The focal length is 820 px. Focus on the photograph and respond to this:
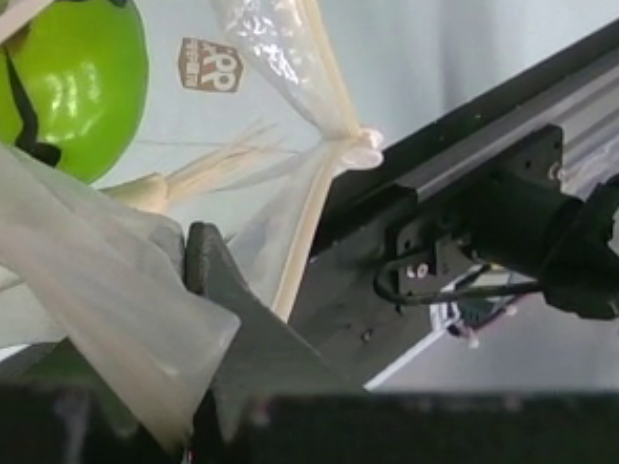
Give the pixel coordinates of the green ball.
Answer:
(63, 74)

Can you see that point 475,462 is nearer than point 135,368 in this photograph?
Yes

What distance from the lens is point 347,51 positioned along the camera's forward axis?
464 mm

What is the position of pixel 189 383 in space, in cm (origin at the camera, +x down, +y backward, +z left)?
(1.5, -8.3, 1.2)

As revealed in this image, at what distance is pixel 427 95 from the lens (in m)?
0.54

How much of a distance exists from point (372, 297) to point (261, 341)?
0.45 m

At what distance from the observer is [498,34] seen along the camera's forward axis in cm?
57.2

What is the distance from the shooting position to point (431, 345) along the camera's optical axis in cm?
61.9

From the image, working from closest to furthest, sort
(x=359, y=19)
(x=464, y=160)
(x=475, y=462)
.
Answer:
(x=475, y=462) → (x=359, y=19) → (x=464, y=160)

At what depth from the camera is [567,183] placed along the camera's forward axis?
697mm

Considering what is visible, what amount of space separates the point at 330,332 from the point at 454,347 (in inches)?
6.04

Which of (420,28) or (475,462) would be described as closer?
(475,462)

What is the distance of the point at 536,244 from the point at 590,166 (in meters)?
0.20

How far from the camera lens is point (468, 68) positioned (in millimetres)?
559

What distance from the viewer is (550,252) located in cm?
53.6

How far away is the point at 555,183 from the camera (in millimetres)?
661

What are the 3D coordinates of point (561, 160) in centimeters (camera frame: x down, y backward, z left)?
(-5.7, -65.8, -19.1)

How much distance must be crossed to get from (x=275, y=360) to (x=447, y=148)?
505 millimetres
